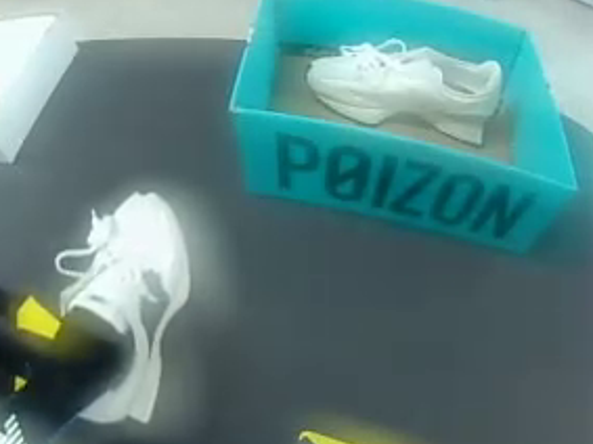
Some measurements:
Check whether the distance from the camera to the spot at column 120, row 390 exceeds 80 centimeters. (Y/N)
N
